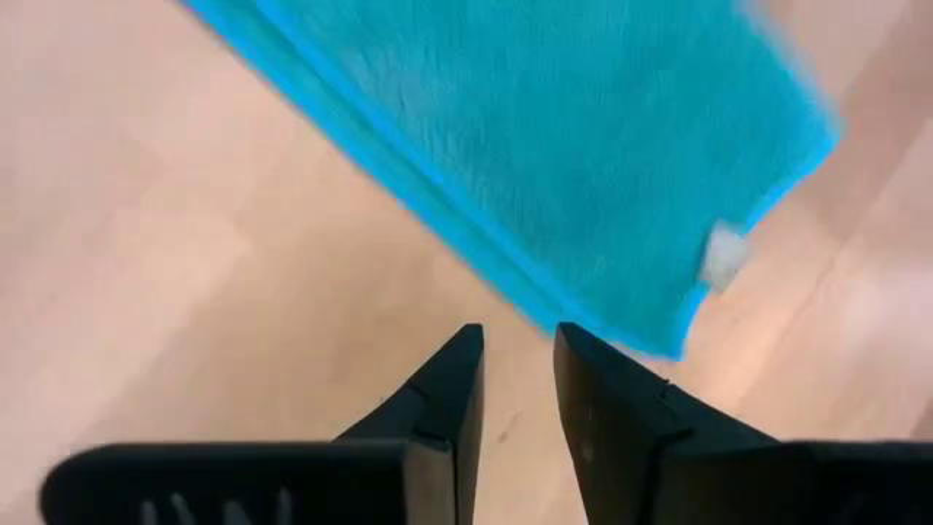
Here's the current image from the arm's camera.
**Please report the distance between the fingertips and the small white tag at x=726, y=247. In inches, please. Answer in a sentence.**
The distance separating the small white tag at x=726, y=247 from the fingertips is 5.2 inches.

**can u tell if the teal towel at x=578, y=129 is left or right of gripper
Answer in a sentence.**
Relative to the gripper, the teal towel at x=578, y=129 is on the right.

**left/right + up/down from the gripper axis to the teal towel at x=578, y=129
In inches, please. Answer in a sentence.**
To line the gripper up with the teal towel at x=578, y=129 in its own frame, it should move 1.1 inches to the right and 1.7 inches up.

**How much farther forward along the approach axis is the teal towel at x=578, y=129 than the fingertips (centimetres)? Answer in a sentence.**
Only counting the approach direction, the teal towel at x=578, y=129 is forward of the fingertip plane by 8.4 centimetres.

